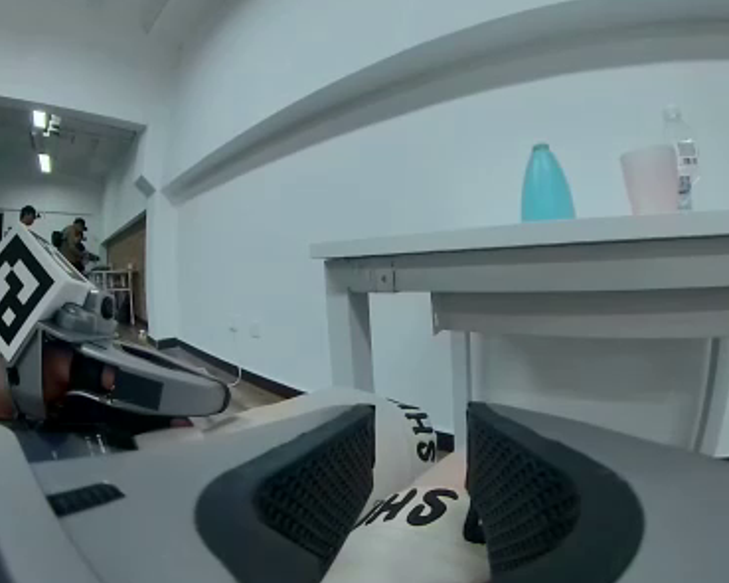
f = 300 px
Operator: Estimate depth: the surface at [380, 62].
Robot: I'd estimate 93.2 centimetres.
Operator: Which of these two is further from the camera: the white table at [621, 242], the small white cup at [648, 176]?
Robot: The small white cup is more distant.
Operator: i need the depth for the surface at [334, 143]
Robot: Looks like 130.6 centimetres.
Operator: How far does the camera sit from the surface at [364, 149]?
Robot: Somewhere near 119.9 centimetres.
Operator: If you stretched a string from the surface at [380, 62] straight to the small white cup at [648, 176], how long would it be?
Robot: Close to 103.0 centimetres.
